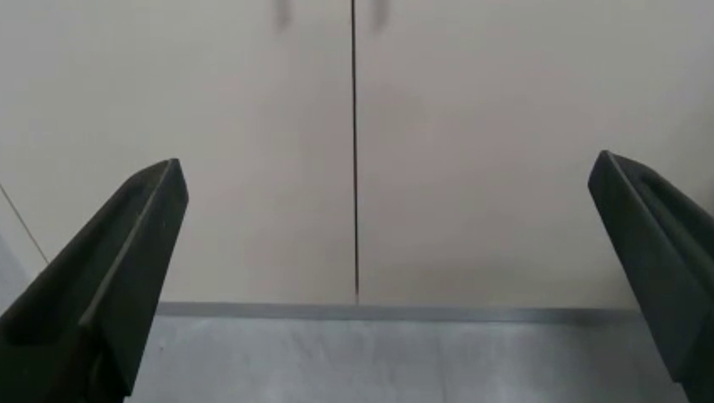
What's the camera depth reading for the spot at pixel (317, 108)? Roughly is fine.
52 centimetres.

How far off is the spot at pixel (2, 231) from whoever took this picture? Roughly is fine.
65 centimetres.

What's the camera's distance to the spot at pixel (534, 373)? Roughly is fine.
78 centimetres.

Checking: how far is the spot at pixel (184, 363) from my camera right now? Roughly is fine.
78 centimetres.

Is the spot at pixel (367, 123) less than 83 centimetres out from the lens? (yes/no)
Yes.

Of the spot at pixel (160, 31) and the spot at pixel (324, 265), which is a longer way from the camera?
The spot at pixel (324, 265).

